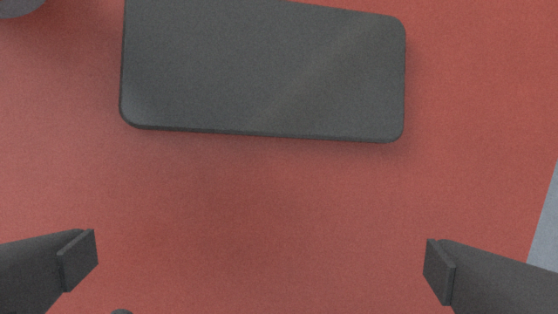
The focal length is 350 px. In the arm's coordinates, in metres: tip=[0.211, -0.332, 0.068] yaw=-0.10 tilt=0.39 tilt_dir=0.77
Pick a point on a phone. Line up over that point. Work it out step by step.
Phone: pixel (262, 70)
Where the gripper would land: (236, 221)
Offset right in the image ≈ 0.011 m
Offset up in the image ≈ 0.074 m
Image right, in the arm's axes = (cos(yaw), sin(yaw)) = (cos(-0.10), sin(-0.10)) = (0.995, -0.100)
Image up, in the arm's axes = (-sin(yaw), cos(yaw)) = (0.100, 0.995)
Move = offset right × image right + offset up × image up = 0.011 × (0.995, -0.100) + 0.074 × (0.100, 0.995) = (0.018, 0.073) m
Target = tip + move = (0.211, -0.332) + (0.018, 0.073) = (0.229, -0.259) m
Length of the move = √(0.018² + 0.073²) = 0.075 m
Lined up to begin with (within 0.02 m)? 0.075 ≥ 0.02, so no
